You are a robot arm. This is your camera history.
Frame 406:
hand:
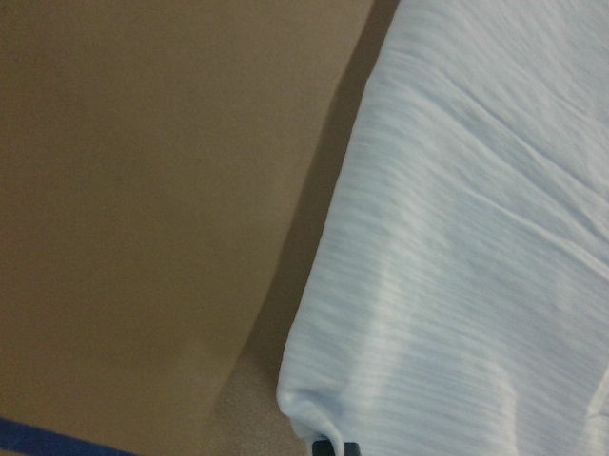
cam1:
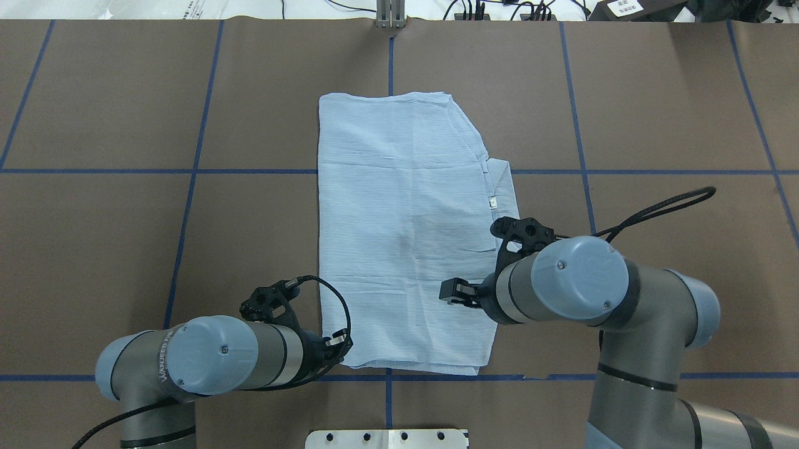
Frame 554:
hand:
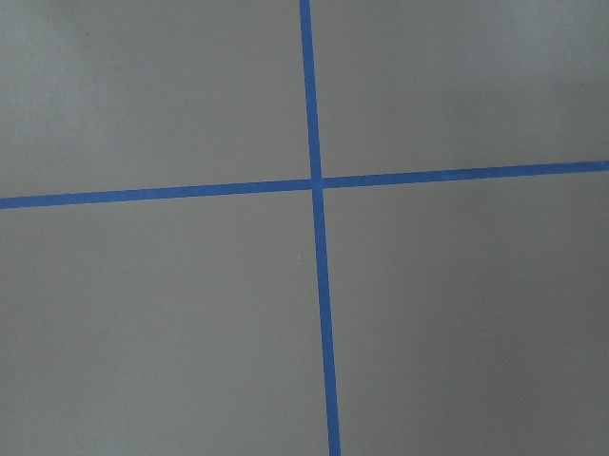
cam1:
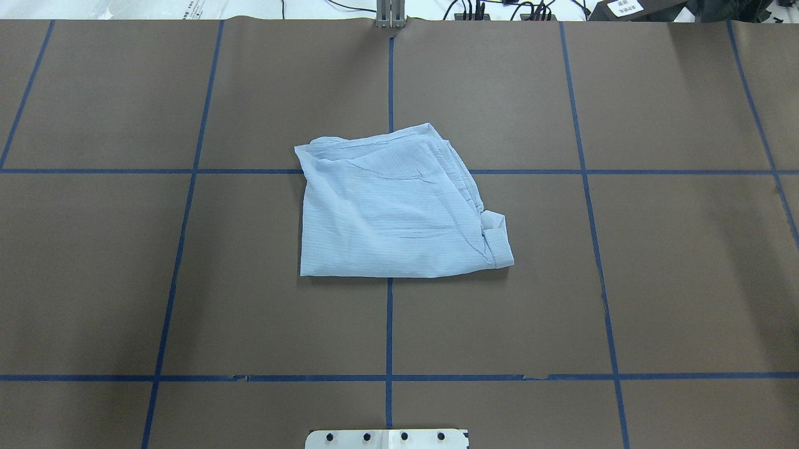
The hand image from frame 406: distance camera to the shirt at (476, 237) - 18.2 centimetres
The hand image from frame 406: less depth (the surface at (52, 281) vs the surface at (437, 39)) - the surface at (52, 281)
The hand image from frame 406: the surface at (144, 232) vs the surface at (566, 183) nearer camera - the surface at (144, 232)
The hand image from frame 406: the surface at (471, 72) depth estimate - 17.3 centimetres
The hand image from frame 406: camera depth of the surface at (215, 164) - 15.3 centimetres
